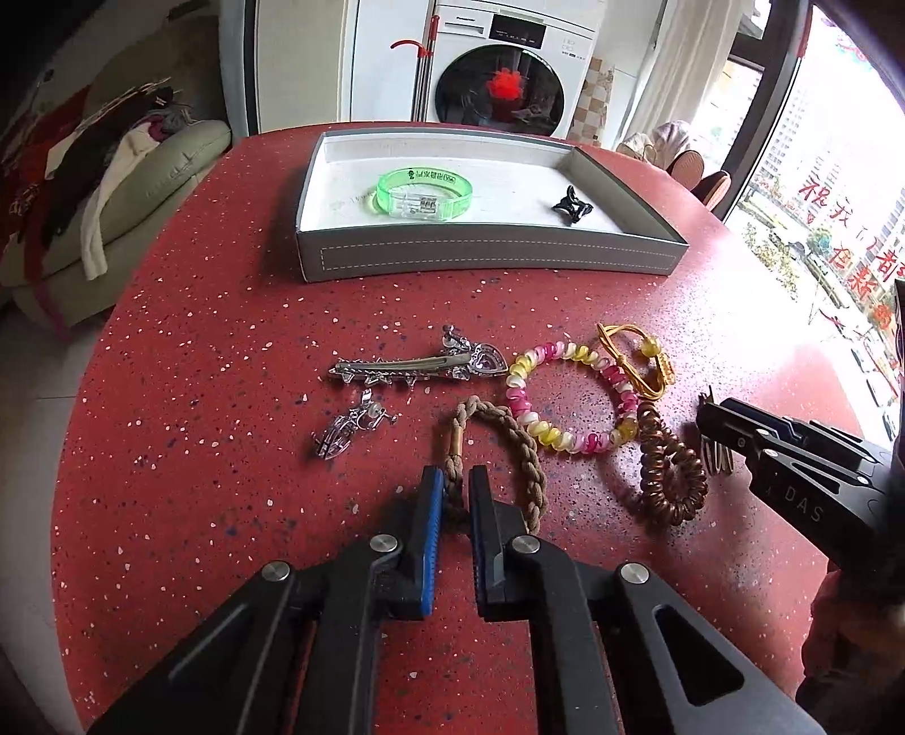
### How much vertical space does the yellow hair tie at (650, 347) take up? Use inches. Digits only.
0.6

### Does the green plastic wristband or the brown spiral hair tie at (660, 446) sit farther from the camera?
green plastic wristband

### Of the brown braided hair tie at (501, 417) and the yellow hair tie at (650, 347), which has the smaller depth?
brown braided hair tie

